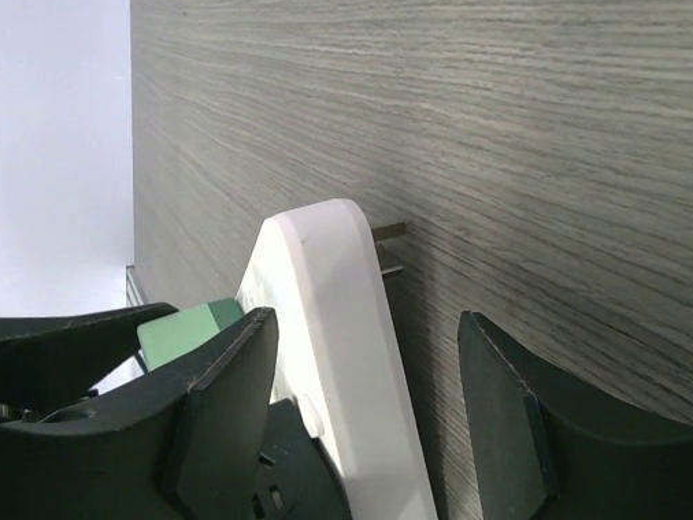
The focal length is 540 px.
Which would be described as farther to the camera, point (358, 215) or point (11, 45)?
point (11, 45)

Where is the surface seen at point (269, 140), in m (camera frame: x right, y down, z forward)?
(-0.043, -0.067, 0.303)

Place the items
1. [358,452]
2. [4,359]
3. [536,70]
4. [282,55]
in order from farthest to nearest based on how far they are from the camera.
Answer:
[282,55] → [4,359] → [358,452] → [536,70]

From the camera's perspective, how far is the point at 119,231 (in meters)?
0.797

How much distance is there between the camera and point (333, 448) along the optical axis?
0.167m

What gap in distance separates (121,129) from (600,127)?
731 mm

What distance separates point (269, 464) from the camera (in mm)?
175

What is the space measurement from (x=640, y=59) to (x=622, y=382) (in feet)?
0.242

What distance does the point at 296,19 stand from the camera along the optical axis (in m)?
0.261

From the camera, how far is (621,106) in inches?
4.65

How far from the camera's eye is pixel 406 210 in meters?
0.195

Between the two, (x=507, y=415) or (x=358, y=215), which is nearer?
(x=507, y=415)

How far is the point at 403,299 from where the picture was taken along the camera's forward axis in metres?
0.200

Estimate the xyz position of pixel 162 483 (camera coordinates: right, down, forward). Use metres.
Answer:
(-0.024, 0.030, 0.073)

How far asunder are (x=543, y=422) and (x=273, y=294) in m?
0.128

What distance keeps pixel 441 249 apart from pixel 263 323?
0.236ft

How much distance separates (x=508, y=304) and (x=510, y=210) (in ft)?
0.090

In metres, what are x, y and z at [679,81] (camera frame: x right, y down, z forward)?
(0.069, -0.037, 0.106)

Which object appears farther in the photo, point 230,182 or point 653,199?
point 230,182

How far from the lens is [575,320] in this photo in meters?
0.133

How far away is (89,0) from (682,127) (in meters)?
0.737

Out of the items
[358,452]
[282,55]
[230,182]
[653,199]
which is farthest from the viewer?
[230,182]

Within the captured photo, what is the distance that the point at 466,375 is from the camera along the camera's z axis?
132 mm
